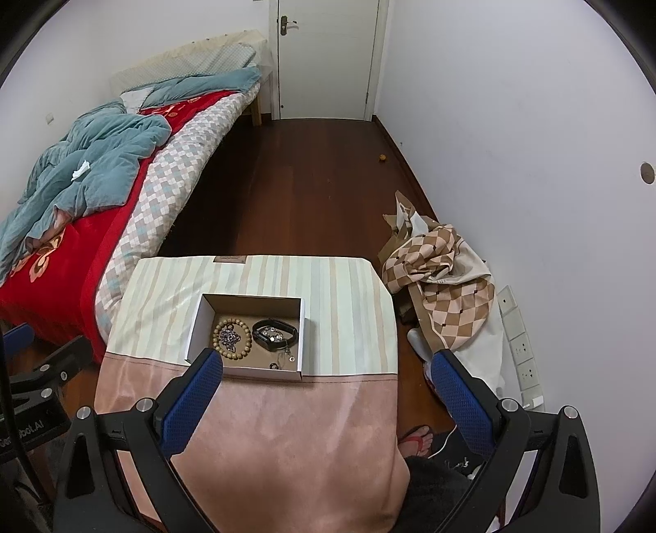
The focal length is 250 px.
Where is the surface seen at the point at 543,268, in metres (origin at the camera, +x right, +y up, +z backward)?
(0.628, 0.030, -0.533)

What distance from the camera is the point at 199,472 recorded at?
286 mm

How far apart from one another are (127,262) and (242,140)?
1.656m

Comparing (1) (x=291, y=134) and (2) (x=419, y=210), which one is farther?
(1) (x=291, y=134)

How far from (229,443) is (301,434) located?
121mm

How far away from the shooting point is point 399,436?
27.97 inches

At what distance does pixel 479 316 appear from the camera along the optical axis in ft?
2.265

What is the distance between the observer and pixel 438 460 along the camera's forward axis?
622mm

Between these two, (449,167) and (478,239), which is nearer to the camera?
(478,239)

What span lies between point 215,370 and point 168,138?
3.650 feet

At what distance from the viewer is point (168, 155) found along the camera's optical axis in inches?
28.54

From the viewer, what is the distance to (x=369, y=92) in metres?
1.808

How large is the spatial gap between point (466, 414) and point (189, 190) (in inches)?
35.33

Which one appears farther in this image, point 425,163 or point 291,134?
point 291,134

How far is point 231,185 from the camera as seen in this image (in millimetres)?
1389

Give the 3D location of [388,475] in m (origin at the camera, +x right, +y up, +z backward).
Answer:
(0.101, -0.318, -0.309)

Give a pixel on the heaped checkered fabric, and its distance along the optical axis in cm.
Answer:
[443, 270], 76.7 cm

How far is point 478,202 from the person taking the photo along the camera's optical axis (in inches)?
32.88
